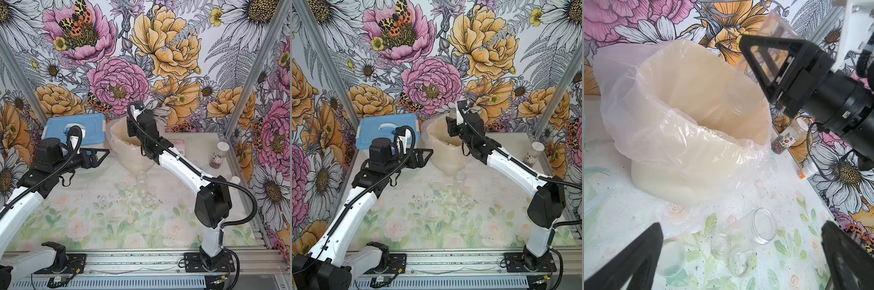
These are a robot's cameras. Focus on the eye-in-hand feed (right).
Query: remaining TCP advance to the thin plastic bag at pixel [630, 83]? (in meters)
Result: 0.13 meters
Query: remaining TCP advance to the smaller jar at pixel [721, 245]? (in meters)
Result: 0.18 meters
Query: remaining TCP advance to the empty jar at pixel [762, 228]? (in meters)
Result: 0.12 meters
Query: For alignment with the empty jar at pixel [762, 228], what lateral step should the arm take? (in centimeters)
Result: right by 3 centimeters
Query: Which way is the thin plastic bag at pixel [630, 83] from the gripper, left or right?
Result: left
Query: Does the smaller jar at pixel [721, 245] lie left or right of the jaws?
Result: left
